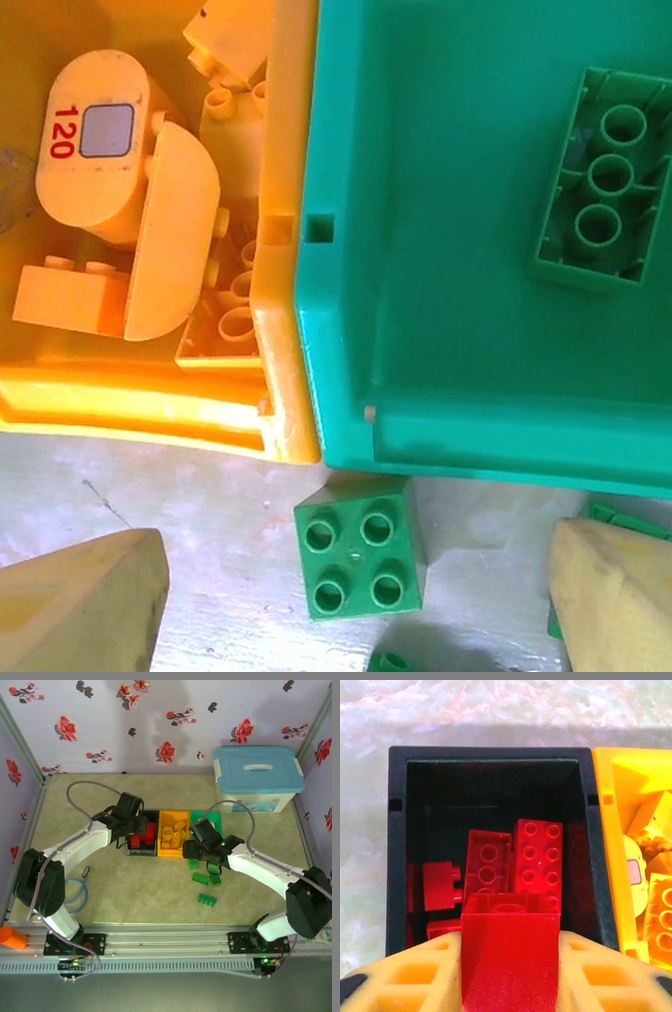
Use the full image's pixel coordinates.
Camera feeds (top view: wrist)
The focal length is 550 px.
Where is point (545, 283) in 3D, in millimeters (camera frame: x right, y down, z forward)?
(70, -18, 181)

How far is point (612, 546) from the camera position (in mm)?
78

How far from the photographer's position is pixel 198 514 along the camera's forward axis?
0.657 ft

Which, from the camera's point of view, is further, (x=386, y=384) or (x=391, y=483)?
(x=386, y=384)

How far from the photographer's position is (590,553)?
7.7cm

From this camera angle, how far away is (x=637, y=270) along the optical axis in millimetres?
156

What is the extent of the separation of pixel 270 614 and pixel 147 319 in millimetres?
112

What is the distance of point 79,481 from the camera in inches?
8.33

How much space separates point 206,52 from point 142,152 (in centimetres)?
4.0

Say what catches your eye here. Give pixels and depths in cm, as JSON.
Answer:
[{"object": "small green lego", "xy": [359, 546], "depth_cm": 15.0}, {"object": "green bin", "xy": [455, 280], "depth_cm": 18.8}, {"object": "orange bin", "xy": [147, 400], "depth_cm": 16.2}]

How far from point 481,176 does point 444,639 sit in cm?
15.7

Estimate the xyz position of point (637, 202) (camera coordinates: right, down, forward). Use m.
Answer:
(0.092, -0.041, 0.163)

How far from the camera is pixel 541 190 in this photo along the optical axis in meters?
0.184

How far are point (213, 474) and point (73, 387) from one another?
0.200ft

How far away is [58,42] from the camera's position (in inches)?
7.75

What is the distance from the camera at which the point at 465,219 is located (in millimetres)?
189

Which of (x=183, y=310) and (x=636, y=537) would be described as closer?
(x=636, y=537)

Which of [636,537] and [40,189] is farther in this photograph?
[40,189]
